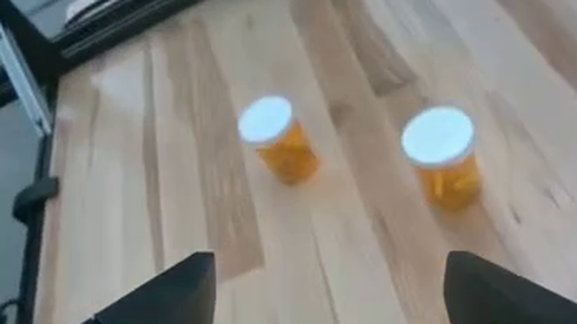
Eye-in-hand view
Can you estimate how wide the white cap at pixel [438, 132] actually is? Report lengths in centimeters.
About 4.4 cm.
How far from the camera would you say the white cap at pixel [438, 132] is? Report lengths in centimeters.
Estimated at 34.6 cm.
